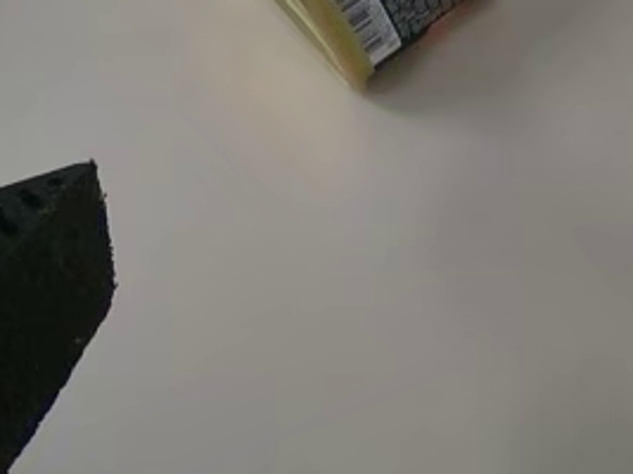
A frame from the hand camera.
What's the distance to pixel (162, 117) from the camera position in cm?
Approx. 28.7 centimetres

Work out how far pixel (233, 351) is from the camera's viewpoint. Answer in cm.
Approx. 23.5 centimetres

If I'm looking through this camera, how far away is pixel (17, 238) in cm?
Approx. 10.7 centimetres

Under 51 centimetres from the camera, pixel (181, 247)? (Y/N)
Y

Based on this photo, what's the distance between pixel (162, 117) and pixel (17, 238) in cm?
Approx. 18.4 centimetres

Let me know the depth of pixel (371, 385). Answer in cm.
Approx. 21.2 centimetres

